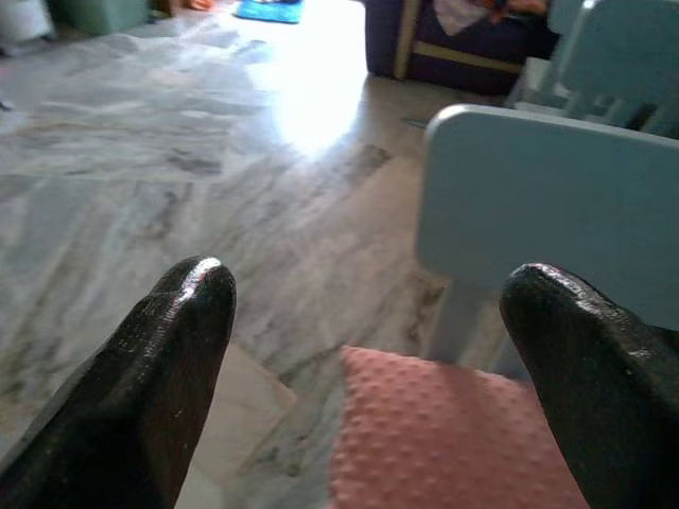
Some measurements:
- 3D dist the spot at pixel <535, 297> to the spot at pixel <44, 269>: 1161 mm
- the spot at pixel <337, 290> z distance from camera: 1039 mm
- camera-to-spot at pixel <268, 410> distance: 835 mm
